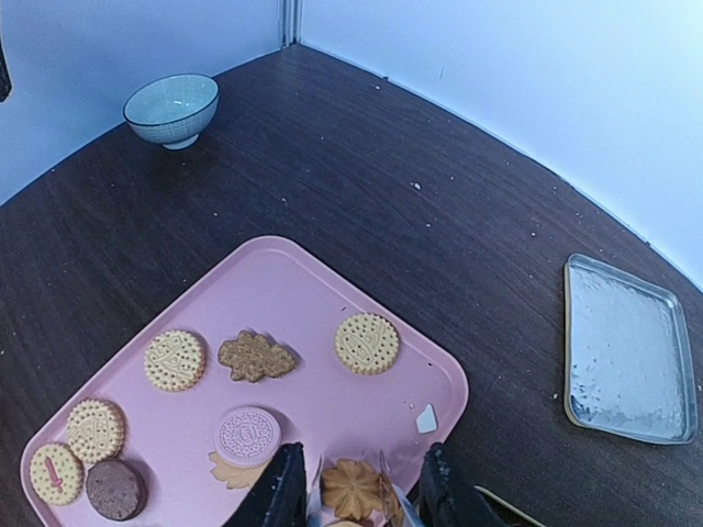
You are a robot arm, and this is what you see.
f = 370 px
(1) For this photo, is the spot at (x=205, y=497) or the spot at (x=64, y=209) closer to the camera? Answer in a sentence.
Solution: That would be the spot at (x=205, y=497).
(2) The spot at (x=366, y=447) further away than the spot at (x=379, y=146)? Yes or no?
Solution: no
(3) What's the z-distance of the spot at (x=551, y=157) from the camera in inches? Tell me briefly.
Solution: 18.2 in, roughly.
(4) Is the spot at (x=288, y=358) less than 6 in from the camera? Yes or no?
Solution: no
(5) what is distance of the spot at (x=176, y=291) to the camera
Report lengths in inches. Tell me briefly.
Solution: Depth: 11.3 in.
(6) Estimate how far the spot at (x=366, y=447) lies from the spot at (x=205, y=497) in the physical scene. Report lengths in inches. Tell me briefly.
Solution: About 4.5 in.
